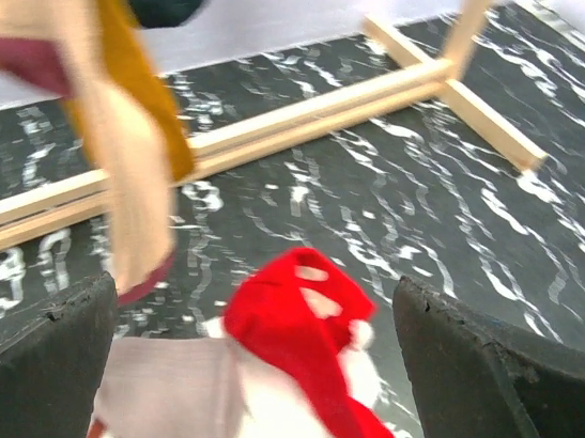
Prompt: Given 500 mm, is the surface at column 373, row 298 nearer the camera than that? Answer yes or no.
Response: yes

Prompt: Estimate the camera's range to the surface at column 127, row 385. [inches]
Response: 11.4 in

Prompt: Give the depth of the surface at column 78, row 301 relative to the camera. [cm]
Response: 11.4 cm

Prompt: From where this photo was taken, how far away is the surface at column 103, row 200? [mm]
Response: 376 mm

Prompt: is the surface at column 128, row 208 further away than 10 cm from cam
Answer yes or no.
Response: yes

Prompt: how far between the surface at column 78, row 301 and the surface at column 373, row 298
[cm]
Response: 28.2 cm

